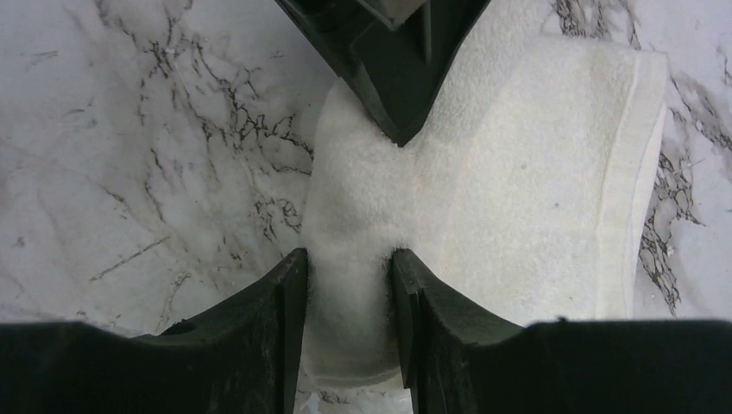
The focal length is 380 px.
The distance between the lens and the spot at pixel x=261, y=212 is 159 mm.
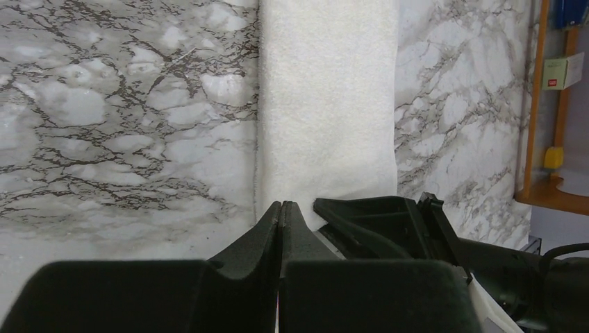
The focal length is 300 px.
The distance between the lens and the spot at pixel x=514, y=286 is 212 mm.
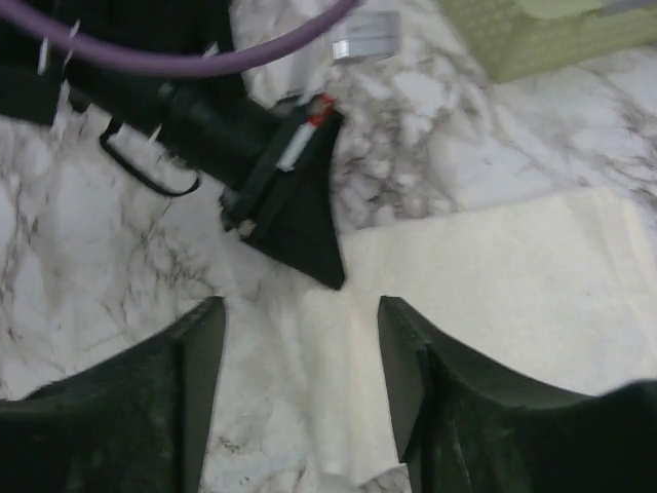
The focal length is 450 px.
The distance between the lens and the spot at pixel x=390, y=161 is 377 mm.
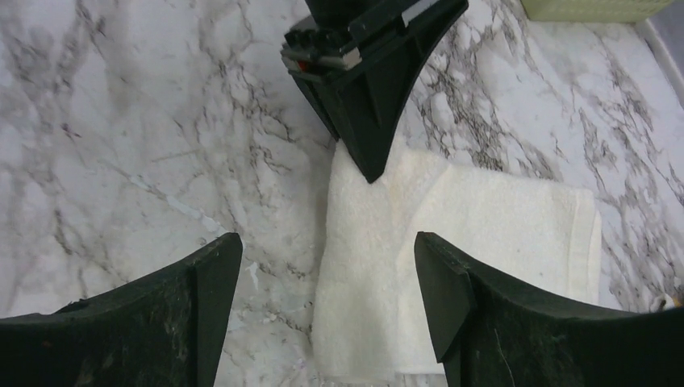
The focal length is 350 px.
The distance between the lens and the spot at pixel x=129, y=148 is 239 mm.
